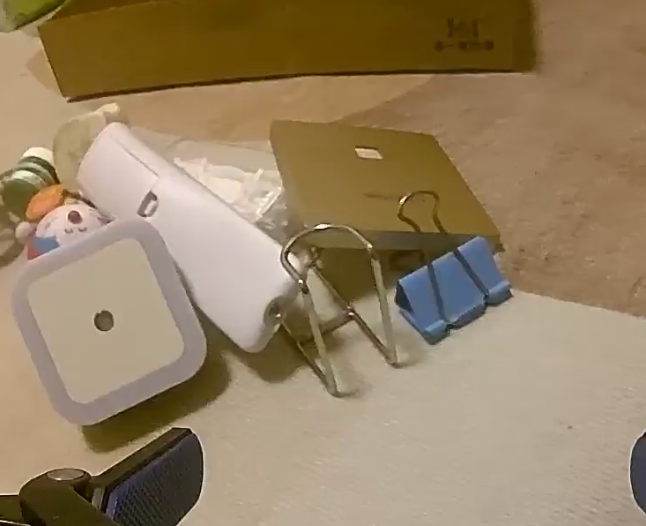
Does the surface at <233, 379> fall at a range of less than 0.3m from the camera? Yes
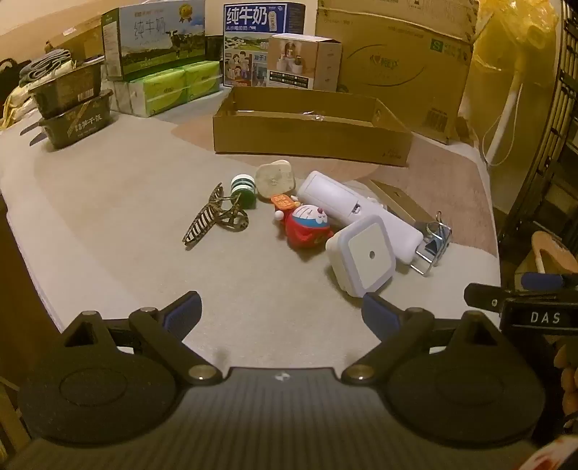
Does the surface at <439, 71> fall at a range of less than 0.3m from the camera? No
